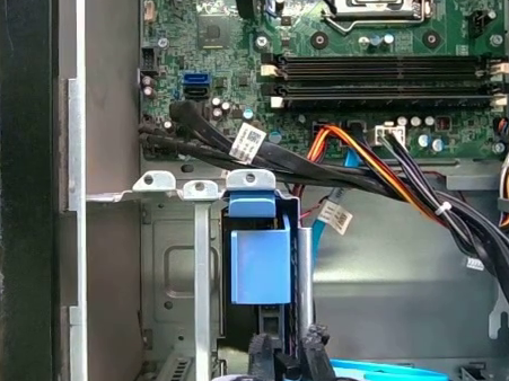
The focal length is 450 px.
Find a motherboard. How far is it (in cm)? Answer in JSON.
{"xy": [296, 17], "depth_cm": 30.0}
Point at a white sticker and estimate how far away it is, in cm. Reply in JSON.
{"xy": [248, 140], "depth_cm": 22.8}
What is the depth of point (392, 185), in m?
0.246
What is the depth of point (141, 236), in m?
0.312
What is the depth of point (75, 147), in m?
0.149
